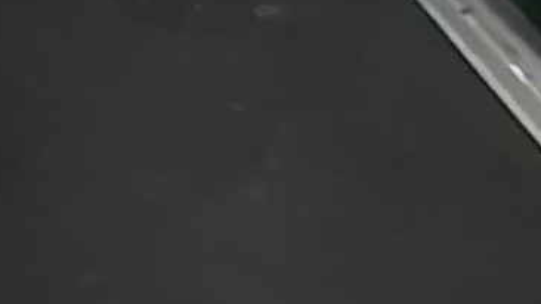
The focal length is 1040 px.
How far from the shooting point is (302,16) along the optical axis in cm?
46.9

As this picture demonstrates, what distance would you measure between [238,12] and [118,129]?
0.08 metres

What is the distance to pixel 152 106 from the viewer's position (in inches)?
17.82

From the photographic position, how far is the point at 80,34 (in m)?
0.46

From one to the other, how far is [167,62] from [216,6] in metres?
0.04

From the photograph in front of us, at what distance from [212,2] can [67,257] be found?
0.14 meters

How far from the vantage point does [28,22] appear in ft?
1.51

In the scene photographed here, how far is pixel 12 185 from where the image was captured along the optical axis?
431 millimetres

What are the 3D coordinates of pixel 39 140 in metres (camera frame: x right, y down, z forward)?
(-0.100, -0.005, 0.442)

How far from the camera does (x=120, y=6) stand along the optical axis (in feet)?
1.54

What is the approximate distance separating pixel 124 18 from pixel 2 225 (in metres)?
0.11

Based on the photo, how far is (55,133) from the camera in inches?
17.50

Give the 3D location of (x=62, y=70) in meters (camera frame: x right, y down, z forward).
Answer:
(-0.093, -0.037, 0.457)

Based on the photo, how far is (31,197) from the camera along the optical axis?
428 millimetres

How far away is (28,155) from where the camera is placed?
43.9cm

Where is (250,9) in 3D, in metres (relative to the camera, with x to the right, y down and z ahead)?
(-0.009, -0.065, 0.471)
